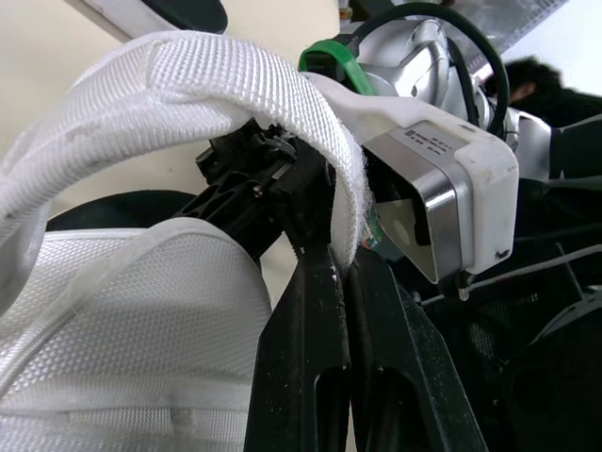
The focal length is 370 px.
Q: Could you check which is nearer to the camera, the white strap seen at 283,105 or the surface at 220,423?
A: The white strap seen at 283,105.
